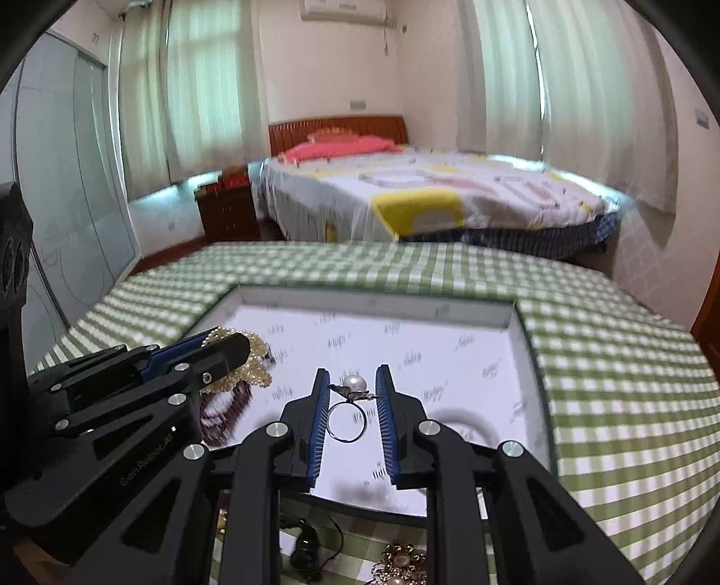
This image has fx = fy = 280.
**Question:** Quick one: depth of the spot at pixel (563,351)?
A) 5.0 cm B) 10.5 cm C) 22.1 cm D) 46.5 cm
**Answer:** C

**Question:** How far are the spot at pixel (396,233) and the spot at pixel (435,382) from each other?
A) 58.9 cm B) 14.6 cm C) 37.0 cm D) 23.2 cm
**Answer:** C

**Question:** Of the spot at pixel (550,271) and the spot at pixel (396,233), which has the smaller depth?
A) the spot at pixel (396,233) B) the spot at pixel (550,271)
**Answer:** B

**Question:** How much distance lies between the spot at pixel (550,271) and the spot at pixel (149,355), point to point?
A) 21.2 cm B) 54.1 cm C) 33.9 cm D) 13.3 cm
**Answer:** B

